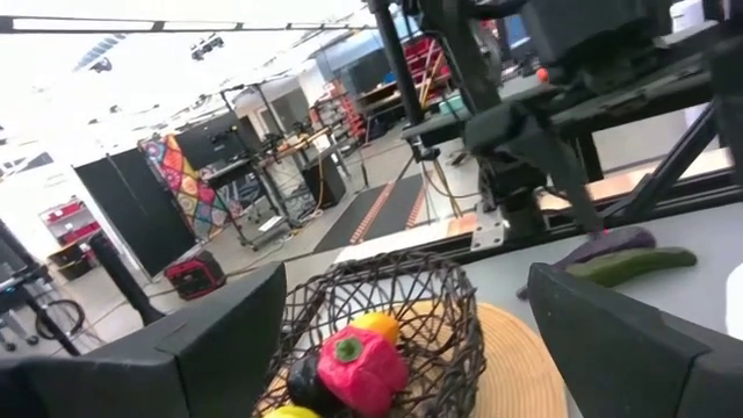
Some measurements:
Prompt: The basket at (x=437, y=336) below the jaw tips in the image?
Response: Yes.

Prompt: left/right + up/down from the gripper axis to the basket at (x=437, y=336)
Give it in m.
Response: 0.062 meters right, then 0.233 meters down.

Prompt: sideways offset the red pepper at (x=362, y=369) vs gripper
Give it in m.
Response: 0.022 meters left.

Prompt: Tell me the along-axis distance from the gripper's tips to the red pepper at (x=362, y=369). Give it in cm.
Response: 17.7 centimeters.

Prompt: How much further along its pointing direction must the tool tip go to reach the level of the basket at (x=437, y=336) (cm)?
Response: 27.1 centimeters.

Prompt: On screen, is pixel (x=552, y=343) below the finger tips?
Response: Yes.

